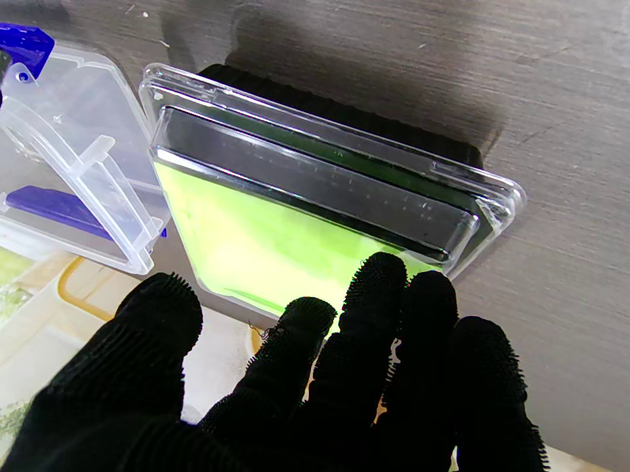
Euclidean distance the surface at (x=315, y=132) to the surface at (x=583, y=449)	43.4cm.
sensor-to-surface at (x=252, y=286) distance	20.8cm.
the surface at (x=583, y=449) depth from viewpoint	36.1cm.
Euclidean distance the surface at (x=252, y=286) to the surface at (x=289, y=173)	9.4cm.
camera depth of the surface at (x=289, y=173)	13.6cm.
